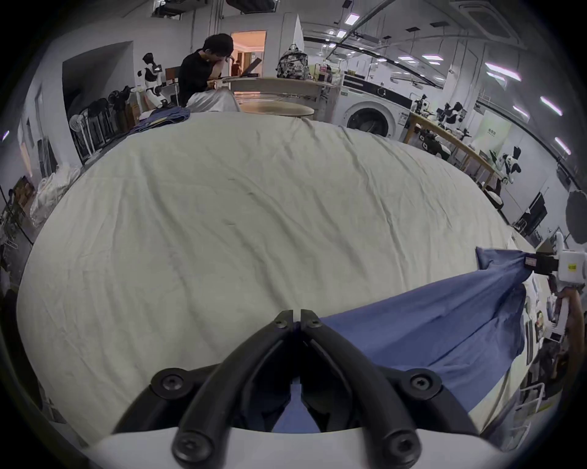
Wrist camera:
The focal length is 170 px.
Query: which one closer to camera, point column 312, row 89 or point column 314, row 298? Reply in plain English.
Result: The nearer to the camera, of point column 312, row 89 and point column 314, row 298, is point column 314, row 298.
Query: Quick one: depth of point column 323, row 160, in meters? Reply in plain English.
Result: From the look of it, point column 323, row 160 is 0.403 meters from the camera.
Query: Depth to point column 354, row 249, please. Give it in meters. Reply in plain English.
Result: The camera is separated from point column 354, row 249 by 0.248 meters.
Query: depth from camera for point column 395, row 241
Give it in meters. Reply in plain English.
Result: The distance between the lens and point column 395, row 241 is 0.271 meters.
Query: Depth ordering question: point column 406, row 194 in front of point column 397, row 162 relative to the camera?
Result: yes
